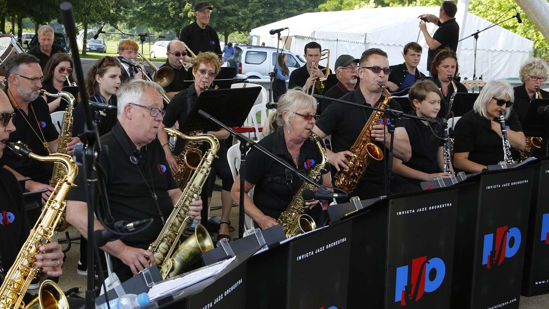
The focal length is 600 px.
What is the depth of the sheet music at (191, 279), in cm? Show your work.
Opposite edges: (147, 293), (234, 259)
Real span across the line of sight ≈ 35.1 cm
Apparent span = √((234 - 147)² + (293 - 259)²) = 93 px
Depth = focal length · real span / apparent span = 600 · 35.1 / 93 = 226.5 cm
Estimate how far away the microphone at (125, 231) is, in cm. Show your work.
Opposite edges: (95, 240), (153, 219)
Real span across the line of sight ≈ 21.5 cm
Apparent span = √((153 - 95)² + (240 - 219)²) = 62 px
Depth = focal length · real span / apparent span = 600 · 21.5 / 62 = 208.1 cm
